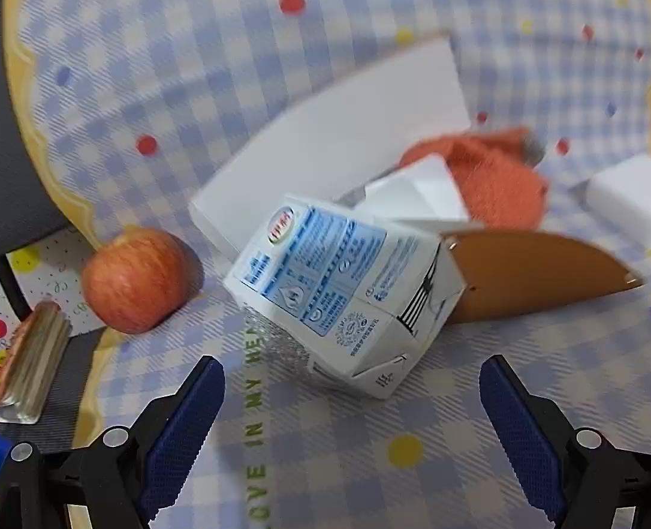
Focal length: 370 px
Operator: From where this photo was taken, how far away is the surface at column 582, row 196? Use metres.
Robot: Roughly 0.246 metres from the viewpoint.
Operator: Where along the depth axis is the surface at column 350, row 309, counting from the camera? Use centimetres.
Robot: 14.6 centimetres.
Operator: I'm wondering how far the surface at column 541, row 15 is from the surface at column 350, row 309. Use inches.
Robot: It's about 10.7 inches.
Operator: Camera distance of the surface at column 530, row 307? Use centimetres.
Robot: Approximately 16.8 centimetres.
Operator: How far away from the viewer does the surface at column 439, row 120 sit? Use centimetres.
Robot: Around 24.3 centimetres.
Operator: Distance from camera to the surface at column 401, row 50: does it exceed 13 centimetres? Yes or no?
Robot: yes
